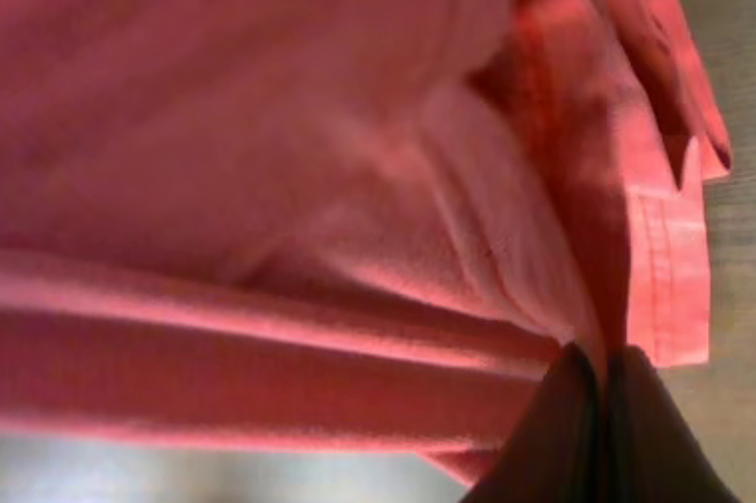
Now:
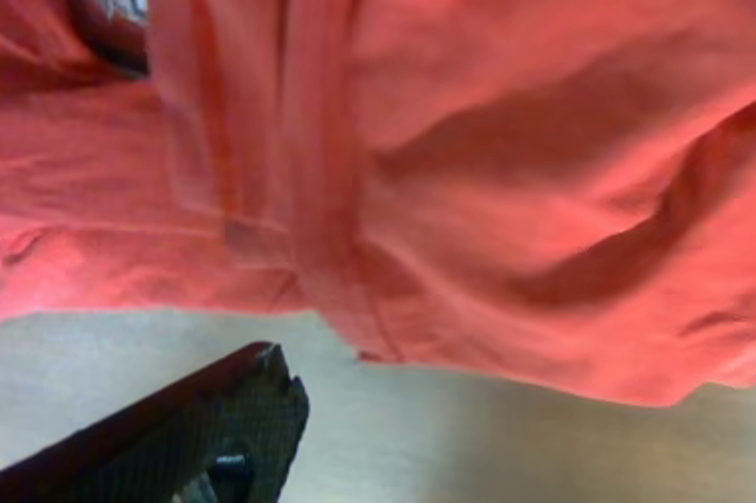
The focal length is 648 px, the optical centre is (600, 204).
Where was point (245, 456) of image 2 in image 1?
on the gripper
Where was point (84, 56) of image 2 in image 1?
out of view
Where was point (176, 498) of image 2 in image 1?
on the gripper
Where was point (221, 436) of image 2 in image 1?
on the gripper
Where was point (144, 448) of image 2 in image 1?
on the gripper
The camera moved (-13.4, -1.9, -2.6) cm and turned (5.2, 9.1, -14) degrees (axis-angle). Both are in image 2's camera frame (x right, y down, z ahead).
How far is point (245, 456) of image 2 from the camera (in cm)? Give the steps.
In image 1: it moves with the camera, so can't triangulate
Estimated depth ≈ 8.3 cm
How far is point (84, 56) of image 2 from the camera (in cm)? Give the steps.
In image 1: out of view, so can't triangulate
Estimated depth ≈ 21.9 cm
